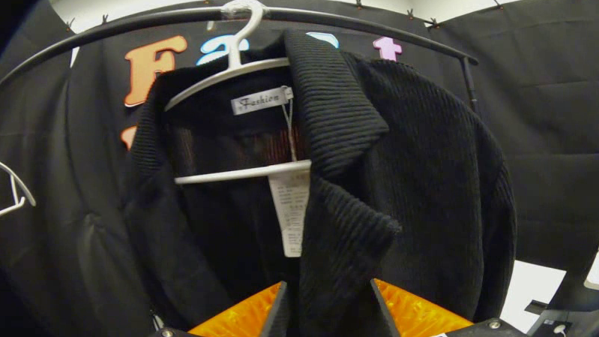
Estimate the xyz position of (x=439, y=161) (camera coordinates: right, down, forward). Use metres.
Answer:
(0.103, -0.006, 0.155)

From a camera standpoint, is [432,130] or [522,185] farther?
[522,185]

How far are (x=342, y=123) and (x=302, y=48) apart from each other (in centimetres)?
7.7

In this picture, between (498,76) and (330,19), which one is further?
(498,76)

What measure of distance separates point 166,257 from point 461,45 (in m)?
1.883

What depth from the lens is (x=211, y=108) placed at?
0.223 meters

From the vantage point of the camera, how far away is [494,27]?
893 mm

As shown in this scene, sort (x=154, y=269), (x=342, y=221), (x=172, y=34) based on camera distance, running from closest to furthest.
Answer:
(x=342, y=221), (x=154, y=269), (x=172, y=34)

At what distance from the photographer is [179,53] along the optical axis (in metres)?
0.873

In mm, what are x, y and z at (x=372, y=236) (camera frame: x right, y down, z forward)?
(32, 34, 98)

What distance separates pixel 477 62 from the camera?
378 millimetres

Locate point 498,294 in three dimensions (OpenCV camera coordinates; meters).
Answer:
(0.183, 0.136, 0.135)

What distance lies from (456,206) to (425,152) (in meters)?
0.054

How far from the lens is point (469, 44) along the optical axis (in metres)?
1.105

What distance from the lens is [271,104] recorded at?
0.209 meters

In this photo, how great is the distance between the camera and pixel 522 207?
3.121 ft

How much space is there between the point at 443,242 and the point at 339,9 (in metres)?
1.409

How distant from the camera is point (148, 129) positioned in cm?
18.9

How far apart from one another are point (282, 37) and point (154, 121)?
5.63 inches

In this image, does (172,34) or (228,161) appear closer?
(228,161)

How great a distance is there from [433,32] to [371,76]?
5.988ft

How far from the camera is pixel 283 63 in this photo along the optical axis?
0.628 ft

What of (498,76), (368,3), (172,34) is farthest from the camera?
(368,3)
